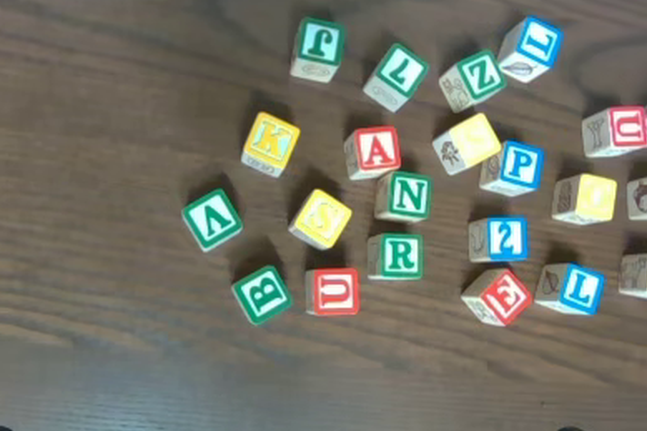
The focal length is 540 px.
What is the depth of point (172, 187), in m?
0.379
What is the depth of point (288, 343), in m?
0.386
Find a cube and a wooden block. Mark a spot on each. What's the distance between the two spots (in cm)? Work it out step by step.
Cube: pixel (395, 82), depth ≈ 37.3 cm
Wooden block: pixel (320, 35), depth ≈ 36.7 cm
Difference in the image plane ≈ 6.0 cm
Depth difference = 37.3 - 36.7 = 0.6 cm
Total distance = sqrt(difference in the image plane^2 + depth difference^2) = sqrt(6.0^2 + 0.6^2) = 6.0 cm
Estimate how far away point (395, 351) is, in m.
0.396
